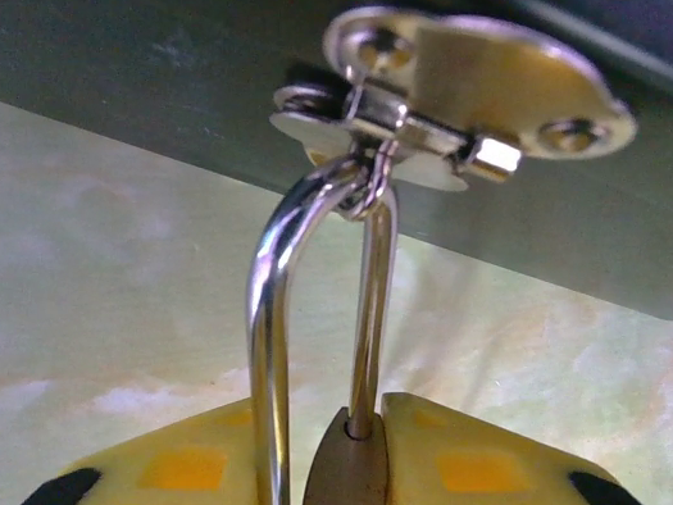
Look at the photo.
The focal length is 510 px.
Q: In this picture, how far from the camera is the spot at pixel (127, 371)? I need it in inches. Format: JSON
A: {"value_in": 3.9}
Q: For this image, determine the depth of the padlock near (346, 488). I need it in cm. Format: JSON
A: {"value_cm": 7.5}
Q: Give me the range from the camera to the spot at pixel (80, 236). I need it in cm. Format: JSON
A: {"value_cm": 9.7}
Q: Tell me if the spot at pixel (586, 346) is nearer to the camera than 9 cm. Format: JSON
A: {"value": false}
